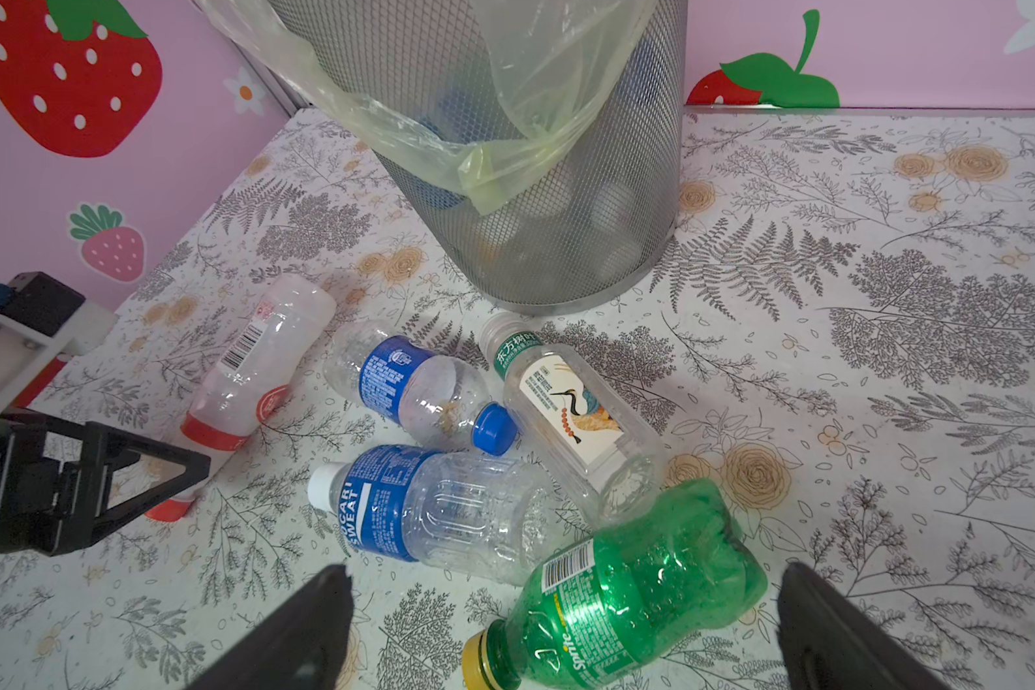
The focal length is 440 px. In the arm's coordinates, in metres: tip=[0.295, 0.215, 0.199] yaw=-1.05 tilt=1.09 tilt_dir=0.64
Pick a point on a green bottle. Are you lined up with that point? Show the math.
Green bottle: pixel (665, 575)
Spot straight below the gripper: (627, 632)
Offset right in the picture ≈ 0.020 m
Offset up in the picture ≈ 0.019 m
Picture right, in the arm's axes = (cos(yaw), sin(yaw)) = (cos(-1.05), sin(-1.05)) = (0.498, -0.867)
Picture up, in the arm's axes = (-sin(yaw), cos(yaw)) = (0.867, 0.498)
Move = offset right × picture right + offset up × picture up = 0.020 × (0.498, -0.867) + 0.019 × (0.867, 0.498) = (0.026, -0.008) m
New position = tip + move = (0.295, 0.215) + (0.026, -0.008) = (0.321, 0.207) m
Distance to move = √(0.026² + (-0.008)²) = 0.027 m
Lined up (within 0.02 m)? 0.027 ≥ 0.02, so no
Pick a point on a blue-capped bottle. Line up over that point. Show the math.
Blue-capped bottle: pixel (422, 388)
Spot straight below the gripper: (627, 632)
Offset right in the picture ≈ -0.127 m
Offset up in the picture ≈ 0.135 m
Picture right, in the arm's axes = (cos(yaw), sin(yaw)) = (cos(-1.05), sin(-1.05)) = (0.498, -0.867)
Picture up, in the arm's axes = (-sin(yaw), cos(yaw)) = (0.867, 0.498)
Move = offset right × picture right + offset up × picture up = -0.127 × (0.498, -0.867) + 0.135 × (0.867, 0.498) = (0.054, 0.177) m
New position = tip + move = (0.295, 0.215) + (0.054, 0.177) = (0.349, 0.392) m
Distance to move = √(0.054² + 0.177²) = 0.185 m
Lined up already (within 0.02 m)? 0.185 ≥ 0.02, so no
